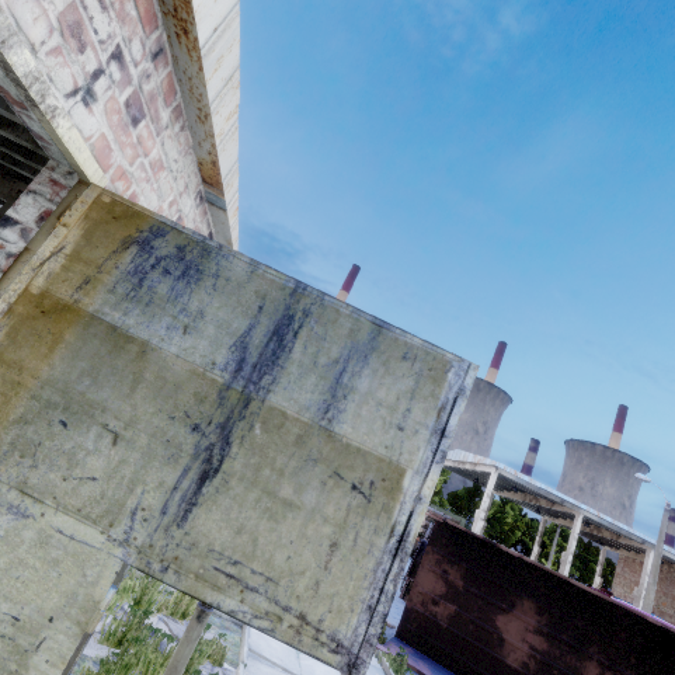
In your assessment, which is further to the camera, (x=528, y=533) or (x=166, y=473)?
(x=528, y=533)

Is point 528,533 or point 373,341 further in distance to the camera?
point 528,533

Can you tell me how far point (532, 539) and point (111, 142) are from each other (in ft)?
234

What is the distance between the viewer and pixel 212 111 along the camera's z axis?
135 inches

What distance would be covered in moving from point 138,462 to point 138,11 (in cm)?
255

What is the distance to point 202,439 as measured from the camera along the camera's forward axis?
2.56 m

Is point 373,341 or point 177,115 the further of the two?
point 177,115

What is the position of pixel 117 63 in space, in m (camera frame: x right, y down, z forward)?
(-1.29, -1.60, 2.59)

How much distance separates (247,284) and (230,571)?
1.59m

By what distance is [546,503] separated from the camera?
36.5 metres

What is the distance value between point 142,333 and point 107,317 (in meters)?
0.23

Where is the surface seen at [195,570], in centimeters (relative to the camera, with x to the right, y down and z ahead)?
(-72, 119, 240)

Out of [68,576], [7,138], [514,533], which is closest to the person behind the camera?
[68,576]

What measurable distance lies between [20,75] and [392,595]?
3117 mm

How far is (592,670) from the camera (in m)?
10.1

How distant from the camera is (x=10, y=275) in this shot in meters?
2.73

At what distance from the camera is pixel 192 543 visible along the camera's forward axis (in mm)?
2429

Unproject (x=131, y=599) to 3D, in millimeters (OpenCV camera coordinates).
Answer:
(-2893, 3677, 6637)

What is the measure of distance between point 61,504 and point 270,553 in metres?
1.11

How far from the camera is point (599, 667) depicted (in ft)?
33.0

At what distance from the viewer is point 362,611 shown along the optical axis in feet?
7.91

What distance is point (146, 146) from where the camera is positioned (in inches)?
130

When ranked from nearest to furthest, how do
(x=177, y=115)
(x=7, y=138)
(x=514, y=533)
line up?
(x=177, y=115) → (x=7, y=138) → (x=514, y=533)
